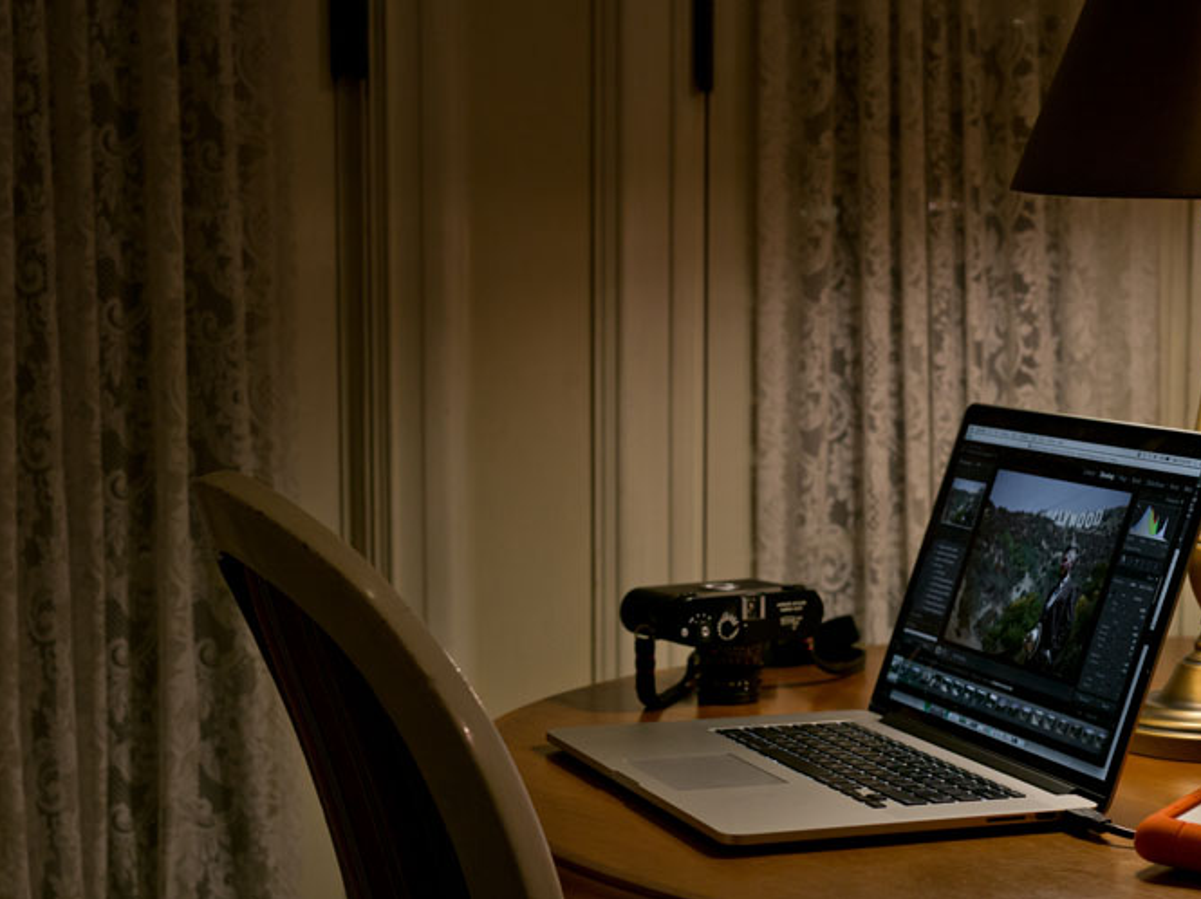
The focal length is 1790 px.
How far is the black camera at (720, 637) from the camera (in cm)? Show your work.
Opposite edges: (620, 625), (824, 606)
Real size ≈ 19.4 cm
Size in the image = √((824 − 620)² + (625 − 606)²) = 205 px
Distance from the camera = focal length × real size ÷ size in the image = 1790 × 19.4 ÷ 205 = 169.4 cm
